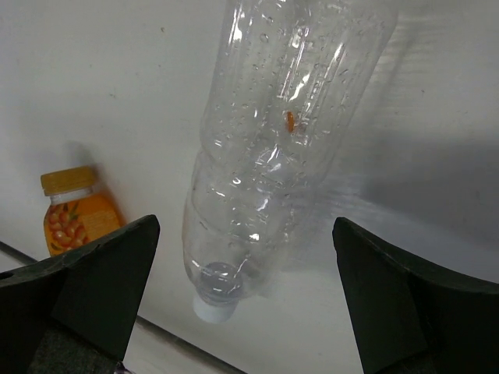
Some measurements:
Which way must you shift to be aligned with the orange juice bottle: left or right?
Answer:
left
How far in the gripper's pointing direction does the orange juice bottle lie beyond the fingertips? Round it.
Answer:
about 6cm
